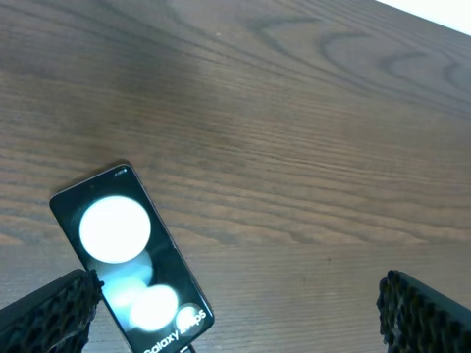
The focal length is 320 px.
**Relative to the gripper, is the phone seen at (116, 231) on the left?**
Yes

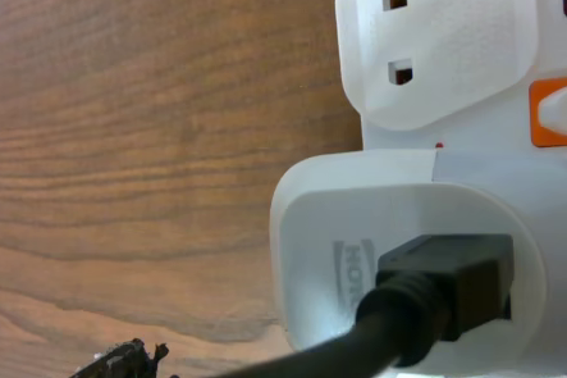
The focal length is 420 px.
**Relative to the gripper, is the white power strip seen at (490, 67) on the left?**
No

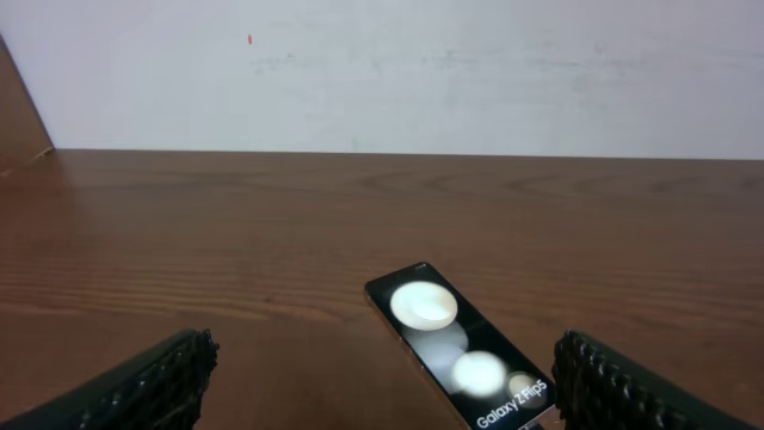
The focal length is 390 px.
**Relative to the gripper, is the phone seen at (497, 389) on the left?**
No

